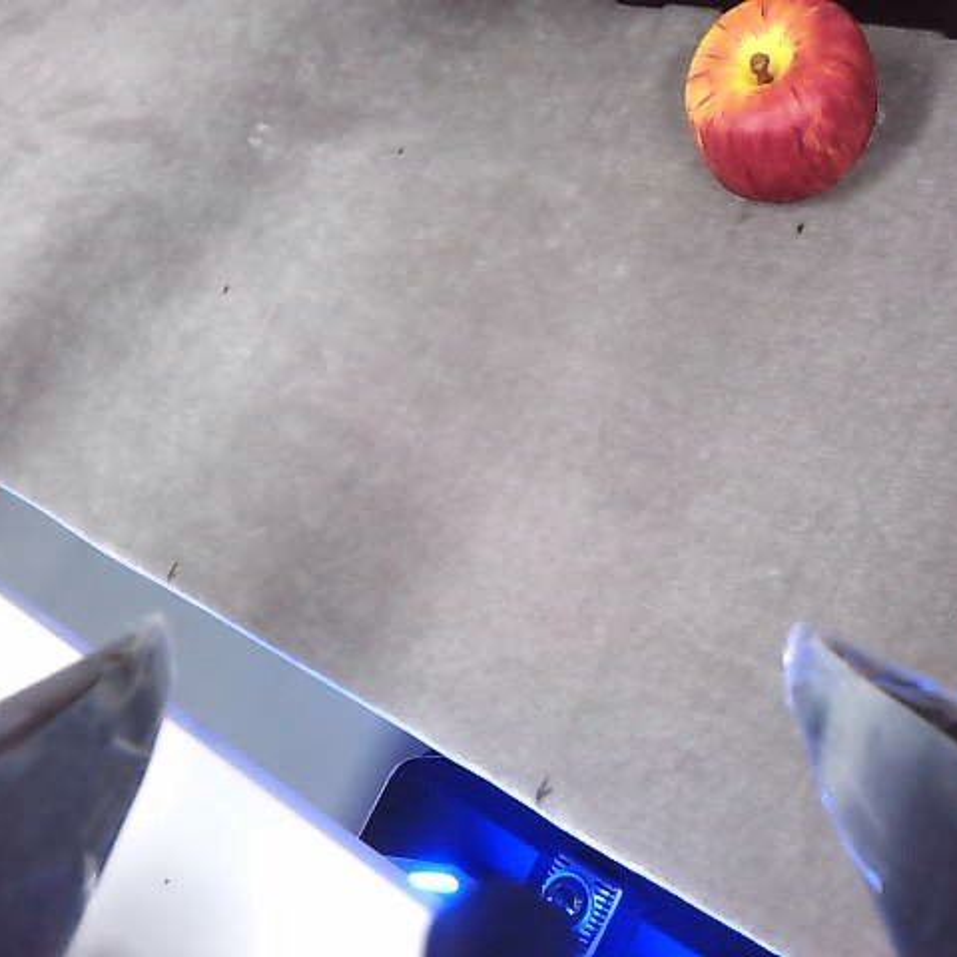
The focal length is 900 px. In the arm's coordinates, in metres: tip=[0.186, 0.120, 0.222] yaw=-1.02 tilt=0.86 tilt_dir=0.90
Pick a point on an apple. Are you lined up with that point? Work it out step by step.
Apple: at (782, 78)
Spot straight below the gripper: (705, 787)
Gap right in the image ≈ 0.061 m
Gap up in the image ≈ 0.236 m
Image right, in the arm's axes = (cos(yaw), sin(yaw)) = (cos(-1.02), sin(-1.02)) = (0.523, -0.852)
Image up, in the arm's axes = (-sin(yaw), cos(yaw)) = (0.852, 0.523)
Move = gap right · image right + gap up · image up = 0.061 · (0.523, -0.852) + 0.236 · (0.852, 0.523) = (0.233, 0.071) m
Goal = tip + move = (0.186, 0.120) + (0.233, 0.071) = (0.419, 0.191) m
Distance to move = √(0.233² + 0.071²) = 0.244 m
Lined up (within 0.02 m)? 0.244 ≥ 0.02, so no
